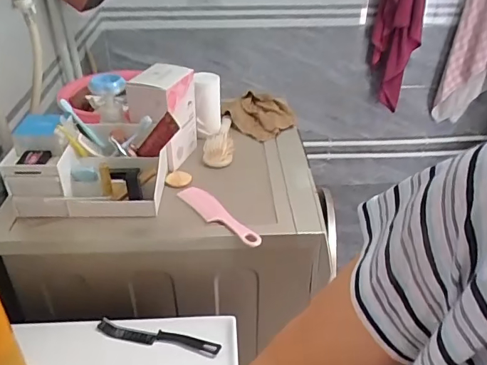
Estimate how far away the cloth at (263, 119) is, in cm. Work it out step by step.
Opposite edges: (222, 115), (294, 115)
Real size across the line of sight ≈ 17.9 cm
Size in the image = 294 − 222 = 72 px
Focal length ≈ 460 px
Depth = focal length × real size ÷ size in the image = 460 × 17.9 ÷ 72 = 114.4 cm
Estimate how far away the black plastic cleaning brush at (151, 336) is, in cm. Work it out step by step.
Opposite edges: (97, 325), (219, 351)
Real size across the line of sight ≈ 20.9 cm
Size in the image = √((219 − 97)² + (351 − 325)²) = 125 px
Depth = focal length × real size ÷ size in the image = 460 × 20.9 ÷ 125 = 76.9 cm
